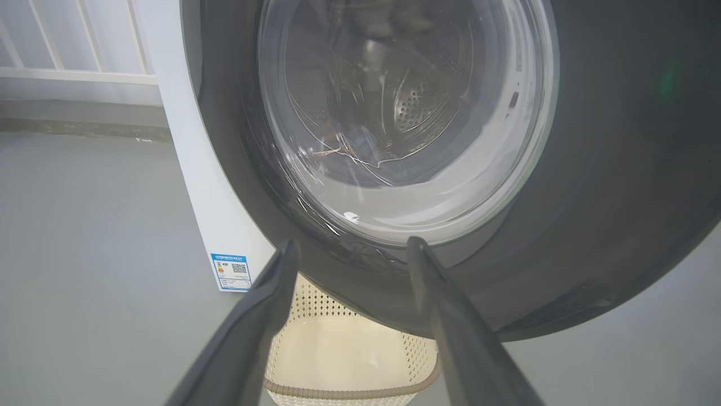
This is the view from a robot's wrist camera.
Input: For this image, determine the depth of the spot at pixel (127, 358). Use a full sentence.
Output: From the lens, the spot at pixel (127, 358) is about 458 millimetres away.
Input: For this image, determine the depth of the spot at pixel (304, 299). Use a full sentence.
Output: From the lens, the spot at pixel (304, 299) is about 538 millimetres away.
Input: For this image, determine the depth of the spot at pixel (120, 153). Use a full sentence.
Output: From the lens, the spot at pixel (120, 153) is about 953 millimetres away.
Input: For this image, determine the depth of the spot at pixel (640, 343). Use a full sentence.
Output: From the lens, the spot at pixel (640, 343) is about 569 millimetres away.
